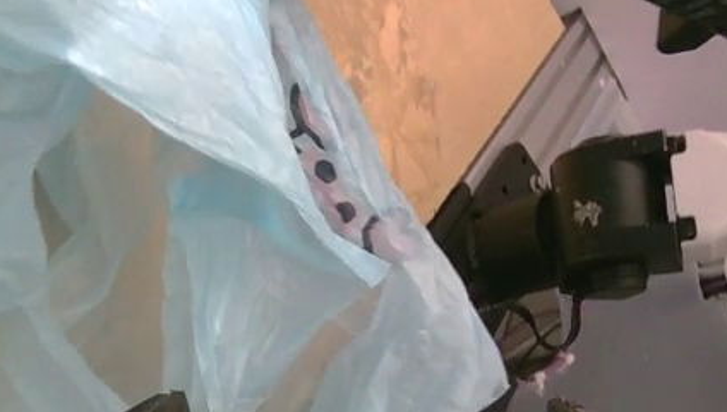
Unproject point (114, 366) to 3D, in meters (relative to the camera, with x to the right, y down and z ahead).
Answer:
(-0.108, 0.070, 0.319)

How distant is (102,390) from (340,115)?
0.618ft

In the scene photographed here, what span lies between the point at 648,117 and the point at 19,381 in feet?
2.020

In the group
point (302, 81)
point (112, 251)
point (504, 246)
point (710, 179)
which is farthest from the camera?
point (504, 246)

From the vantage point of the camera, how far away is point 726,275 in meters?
0.725

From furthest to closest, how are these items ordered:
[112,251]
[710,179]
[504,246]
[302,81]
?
[504,246], [710,179], [112,251], [302,81]

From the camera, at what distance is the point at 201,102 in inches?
6.10

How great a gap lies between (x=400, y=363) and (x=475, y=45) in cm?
41.1

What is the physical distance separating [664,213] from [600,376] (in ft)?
0.760

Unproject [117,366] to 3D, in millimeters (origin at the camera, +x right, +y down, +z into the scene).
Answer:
(-107, 70, 320)

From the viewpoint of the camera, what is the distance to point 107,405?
31.1 centimetres

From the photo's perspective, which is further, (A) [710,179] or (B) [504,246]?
(B) [504,246]

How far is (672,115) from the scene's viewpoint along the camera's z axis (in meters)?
0.707

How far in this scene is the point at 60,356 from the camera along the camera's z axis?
0.305 m

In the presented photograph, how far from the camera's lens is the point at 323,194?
184 millimetres

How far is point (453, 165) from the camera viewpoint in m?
0.519

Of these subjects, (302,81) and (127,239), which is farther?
(127,239)

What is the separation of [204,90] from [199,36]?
0.037ft

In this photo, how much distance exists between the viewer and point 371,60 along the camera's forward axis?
489 millimetres

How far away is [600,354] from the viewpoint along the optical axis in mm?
581

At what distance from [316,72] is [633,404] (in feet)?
1.699

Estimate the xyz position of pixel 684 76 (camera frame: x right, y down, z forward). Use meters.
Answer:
(0.298, -0.119, 0.682)
